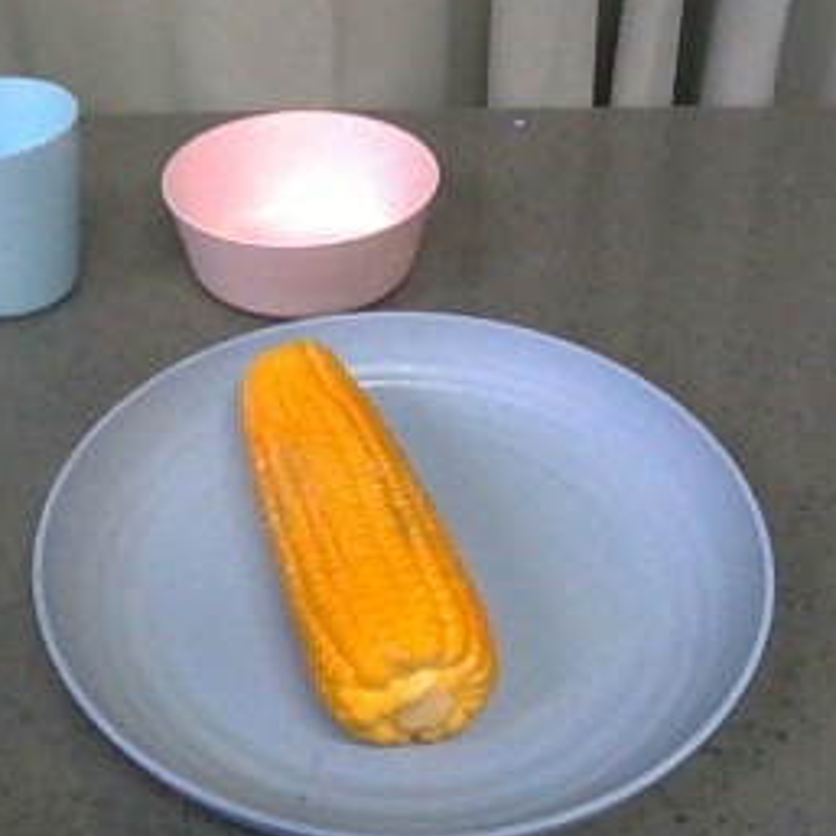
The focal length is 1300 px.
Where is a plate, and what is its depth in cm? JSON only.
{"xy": [603, 515], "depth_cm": 43.7}
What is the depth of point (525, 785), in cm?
35.0
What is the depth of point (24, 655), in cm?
39.9
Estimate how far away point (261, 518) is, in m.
0.440
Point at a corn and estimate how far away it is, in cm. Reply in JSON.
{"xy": [385, 609], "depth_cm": 35.0}
